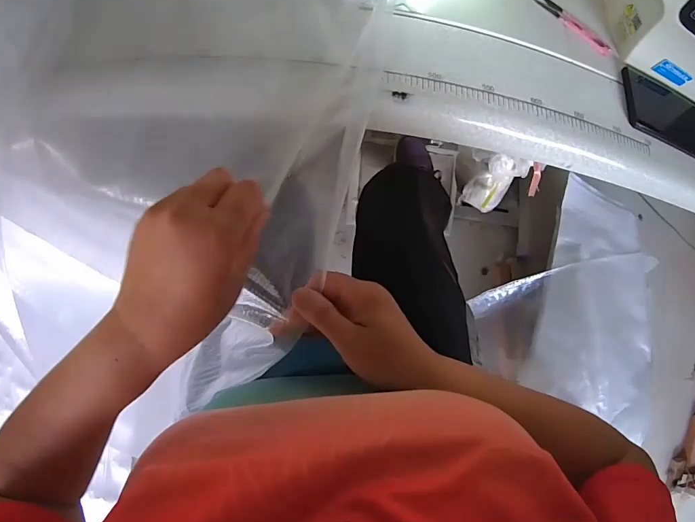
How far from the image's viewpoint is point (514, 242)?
104.2cm

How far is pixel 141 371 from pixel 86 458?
98 millimetres

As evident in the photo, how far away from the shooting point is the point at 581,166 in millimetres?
360

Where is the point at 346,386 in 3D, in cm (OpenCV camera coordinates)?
(0.0, 9.5, 30.8)

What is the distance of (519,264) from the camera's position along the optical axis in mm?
1002

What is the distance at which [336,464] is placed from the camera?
18.4 centimetres

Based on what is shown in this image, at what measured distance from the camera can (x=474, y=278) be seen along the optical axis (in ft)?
3.413

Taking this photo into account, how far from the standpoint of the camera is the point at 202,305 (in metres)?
0.214

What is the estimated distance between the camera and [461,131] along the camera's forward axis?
13.58 inches

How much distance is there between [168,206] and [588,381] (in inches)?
31.16

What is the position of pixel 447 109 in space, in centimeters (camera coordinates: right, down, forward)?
(8.5, -12.8, 33.1)

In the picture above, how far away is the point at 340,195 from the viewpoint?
0.304 meters

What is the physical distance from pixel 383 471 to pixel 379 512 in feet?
0.069

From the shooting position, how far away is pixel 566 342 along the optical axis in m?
0.732

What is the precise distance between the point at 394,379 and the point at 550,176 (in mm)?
922

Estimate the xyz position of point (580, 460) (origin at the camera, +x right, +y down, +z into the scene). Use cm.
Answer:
(17.3, 13.9, 24.5)

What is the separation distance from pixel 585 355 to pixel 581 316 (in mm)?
77
